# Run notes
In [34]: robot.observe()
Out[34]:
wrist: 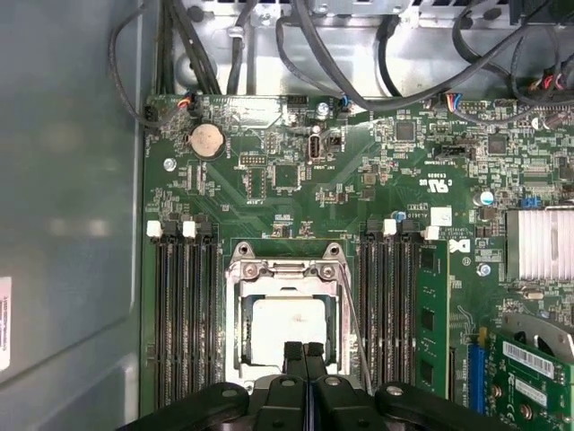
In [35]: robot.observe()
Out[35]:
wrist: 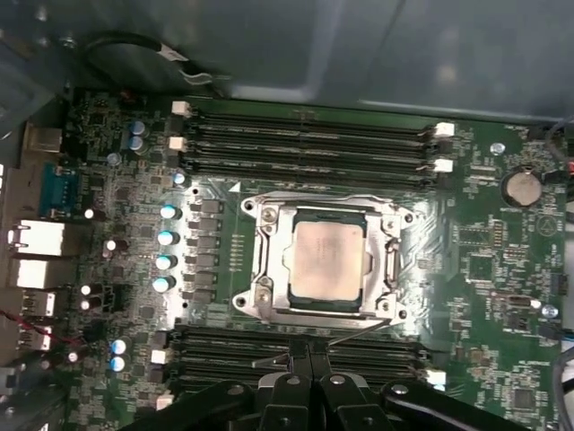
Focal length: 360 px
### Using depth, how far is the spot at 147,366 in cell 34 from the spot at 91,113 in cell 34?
The distance of the spot at 147,366 in cell 34 from the spot at 91,113 in cell 34 is about 14.8 centimetres.

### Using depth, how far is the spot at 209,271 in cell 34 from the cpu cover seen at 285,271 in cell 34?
The spot at 209,271 in cell 34 and the cpu cover seen at 285,271 in cell 34 sit about 4.6 centimetres from each other.

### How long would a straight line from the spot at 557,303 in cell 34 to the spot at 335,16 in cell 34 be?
Taking depth into account, the spot at 557,303 in cell 34 and the spot at 335,16 in cell 34 are 23.3 centimetres apart.

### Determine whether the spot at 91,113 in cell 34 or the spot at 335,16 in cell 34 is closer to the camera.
For the spot at 91,113 in cell 34 versus the spot at 335,16 in cell 34, closer to the camera is the spot at 91,113 in cell 34.

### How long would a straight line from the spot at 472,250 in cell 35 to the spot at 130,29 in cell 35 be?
The straight-line distance between the spot at 472,250 in cell 35 and the spot at 130,29 in cell 35 is 21.2 centimetres.

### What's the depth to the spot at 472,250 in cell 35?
The z-distance from the camera to the spot at 472,250 in cell 35 is 20.9 centimetres.

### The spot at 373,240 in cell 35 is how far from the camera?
Seen from the camera, the spot at 373,240 in cell 35 lies at a depth of 20.2 centimetres.

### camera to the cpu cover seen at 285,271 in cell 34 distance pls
Looking through the camera, the cpu cover seen at 285,271 in cell 34 is about 21.2 centimetres away.

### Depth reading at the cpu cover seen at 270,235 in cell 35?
The estimated depth of the cpu cover seen at 270,235 in cell 35 from the camera is 20.4 centimetres.

